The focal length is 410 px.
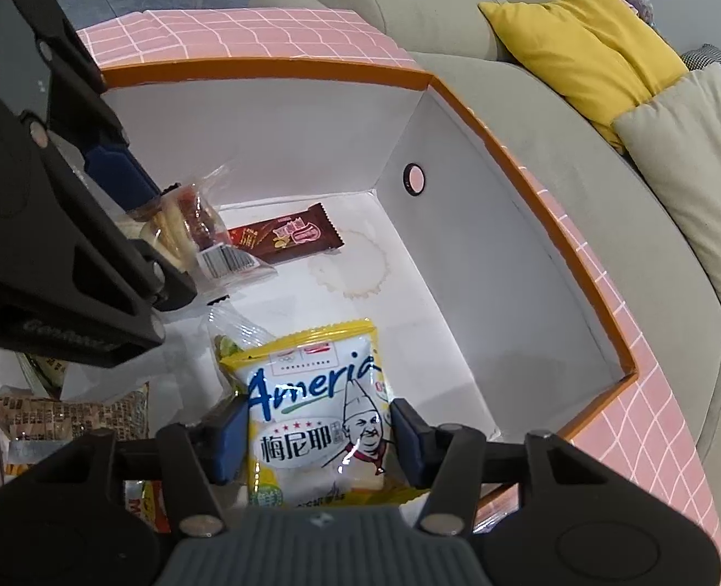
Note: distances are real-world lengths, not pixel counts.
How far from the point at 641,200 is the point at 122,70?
711 millimetres

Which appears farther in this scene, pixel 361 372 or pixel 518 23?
pixel 518 23

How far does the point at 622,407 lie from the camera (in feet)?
1.007

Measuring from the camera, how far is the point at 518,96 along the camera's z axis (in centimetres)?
58.9

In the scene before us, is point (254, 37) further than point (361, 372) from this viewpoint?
Yes

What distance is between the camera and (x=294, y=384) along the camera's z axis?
137 millimetres

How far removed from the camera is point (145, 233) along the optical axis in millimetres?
151

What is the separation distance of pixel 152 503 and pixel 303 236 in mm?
176

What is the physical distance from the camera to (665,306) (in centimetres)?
43.6

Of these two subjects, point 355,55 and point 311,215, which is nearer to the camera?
point 311,215

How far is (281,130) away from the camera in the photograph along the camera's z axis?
226mm

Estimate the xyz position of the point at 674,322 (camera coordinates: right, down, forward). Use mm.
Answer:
(422, 33, 429)

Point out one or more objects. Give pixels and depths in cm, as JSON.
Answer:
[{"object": "brown printed packet", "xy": [72, 412], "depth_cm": 12.9}]

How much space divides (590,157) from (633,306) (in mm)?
278

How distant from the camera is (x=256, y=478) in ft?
0.383

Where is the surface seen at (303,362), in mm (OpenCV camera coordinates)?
(-20, 25, 144)

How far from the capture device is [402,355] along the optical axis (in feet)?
0.824

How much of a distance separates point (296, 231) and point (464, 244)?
0.345 feet
